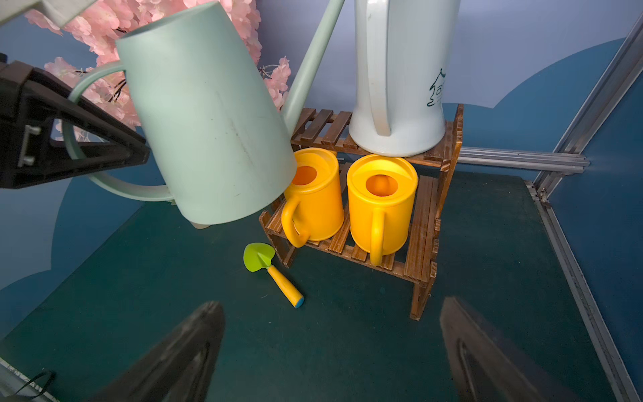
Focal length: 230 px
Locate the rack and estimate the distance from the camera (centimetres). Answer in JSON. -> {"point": [423, 222], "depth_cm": 39}
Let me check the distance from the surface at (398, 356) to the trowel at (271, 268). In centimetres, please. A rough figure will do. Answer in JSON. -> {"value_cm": 29}
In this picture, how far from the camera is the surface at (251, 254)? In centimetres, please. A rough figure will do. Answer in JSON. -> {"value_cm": 55}
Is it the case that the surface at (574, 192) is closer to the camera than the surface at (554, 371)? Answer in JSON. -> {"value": false}
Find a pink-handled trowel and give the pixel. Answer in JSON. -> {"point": null}
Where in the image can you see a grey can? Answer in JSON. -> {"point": [408, 86]}
